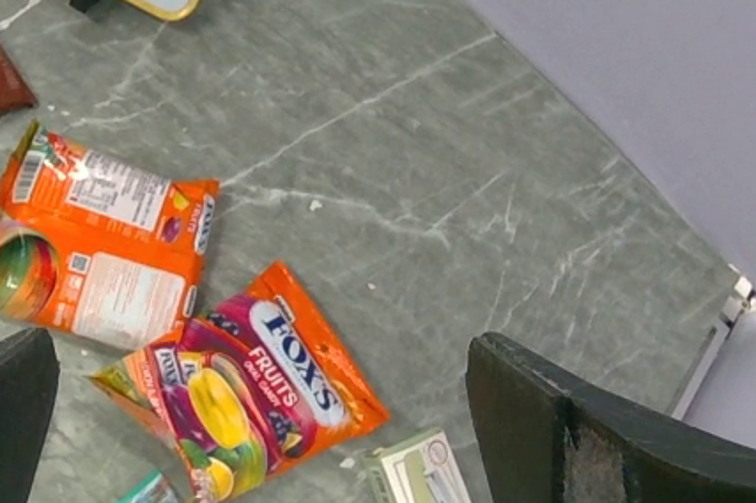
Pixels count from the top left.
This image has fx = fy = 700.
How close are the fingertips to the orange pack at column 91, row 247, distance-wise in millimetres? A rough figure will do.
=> 332 millimetres
